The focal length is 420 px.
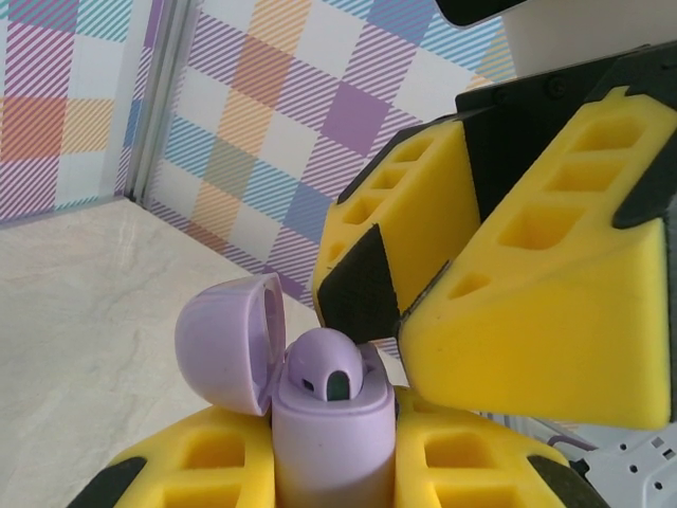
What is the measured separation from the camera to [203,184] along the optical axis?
2.566ft

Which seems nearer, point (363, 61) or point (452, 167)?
point (452, 167)

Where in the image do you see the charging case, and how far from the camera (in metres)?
(328, 445), 0.058 metres

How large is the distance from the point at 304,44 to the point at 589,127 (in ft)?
2.151

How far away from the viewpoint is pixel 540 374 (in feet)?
0.201

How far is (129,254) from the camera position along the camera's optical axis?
0.620 m

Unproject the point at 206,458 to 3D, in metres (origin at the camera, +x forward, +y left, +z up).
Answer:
(0.067, 0.020, -0.033)

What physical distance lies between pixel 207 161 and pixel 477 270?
76.4 centimetres

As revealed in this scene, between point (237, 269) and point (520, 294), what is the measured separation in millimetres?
676

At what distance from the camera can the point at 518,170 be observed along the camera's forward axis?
0.124 metres

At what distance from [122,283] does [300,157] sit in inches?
13.46

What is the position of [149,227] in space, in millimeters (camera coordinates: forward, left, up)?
(705, 311, 48)

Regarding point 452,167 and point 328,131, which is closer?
point 452,167

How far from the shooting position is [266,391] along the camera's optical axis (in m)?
0.067

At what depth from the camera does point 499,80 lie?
1.900 feet

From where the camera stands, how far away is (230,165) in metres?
0.753

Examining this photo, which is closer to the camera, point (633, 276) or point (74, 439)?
point (633, 276)

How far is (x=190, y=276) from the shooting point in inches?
25.03
